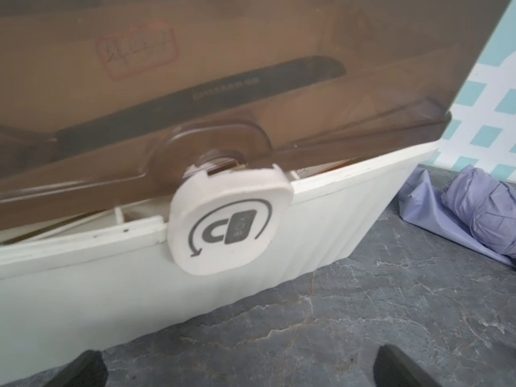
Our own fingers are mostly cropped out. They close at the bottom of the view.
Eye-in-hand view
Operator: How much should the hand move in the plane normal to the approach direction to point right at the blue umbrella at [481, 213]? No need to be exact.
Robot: Move the gripper 26 centimetres to the right and 4 centimetres down.
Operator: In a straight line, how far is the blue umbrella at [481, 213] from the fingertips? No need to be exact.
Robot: Distance is 33 centimetres.
